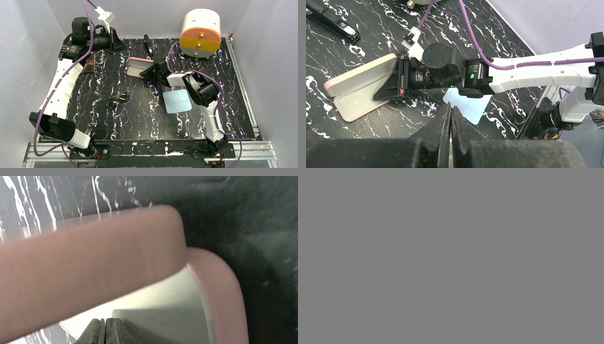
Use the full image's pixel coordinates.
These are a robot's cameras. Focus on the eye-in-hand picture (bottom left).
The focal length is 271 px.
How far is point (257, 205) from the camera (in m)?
0.066
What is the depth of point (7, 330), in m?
0.065
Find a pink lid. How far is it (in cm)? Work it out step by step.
Pixel: (29, 281)
Edge pixels: (23, 240), (44, 326)
Span in the image = √((44 − 23)² + (326 − 240)²) = 89 px
Physical span ≈ 2.2 cm
Distance from the camera = focal length × physical span / span in the image = 271 × 2.2 / 89 = 6.7 cm
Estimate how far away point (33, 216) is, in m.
0.219
